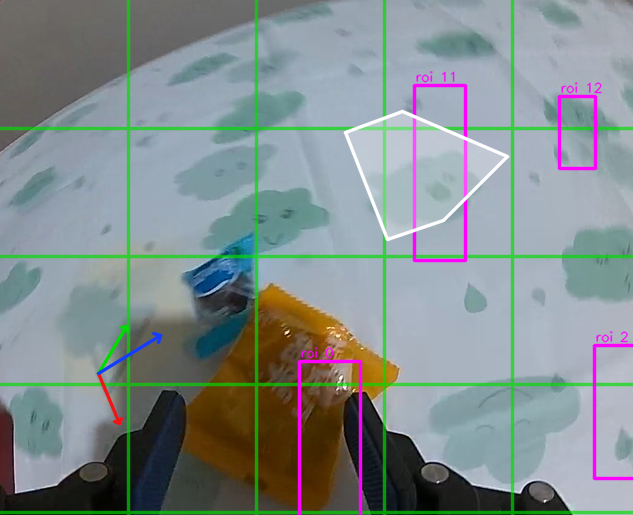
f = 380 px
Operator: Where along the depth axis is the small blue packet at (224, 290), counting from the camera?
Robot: 16.3cm
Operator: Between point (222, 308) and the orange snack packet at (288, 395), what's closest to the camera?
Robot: the orange snack packet at (288, 395)
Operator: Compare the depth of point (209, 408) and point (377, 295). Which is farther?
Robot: point (377, 295)
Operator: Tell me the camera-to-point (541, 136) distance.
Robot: 20.4cm
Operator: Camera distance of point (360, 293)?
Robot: 17.4cm
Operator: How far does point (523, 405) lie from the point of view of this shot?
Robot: 13.4cm
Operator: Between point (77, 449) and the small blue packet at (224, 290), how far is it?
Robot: 12.4cm
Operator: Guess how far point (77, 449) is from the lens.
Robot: 15.5cm
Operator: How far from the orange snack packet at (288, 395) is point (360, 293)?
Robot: 6.4cm
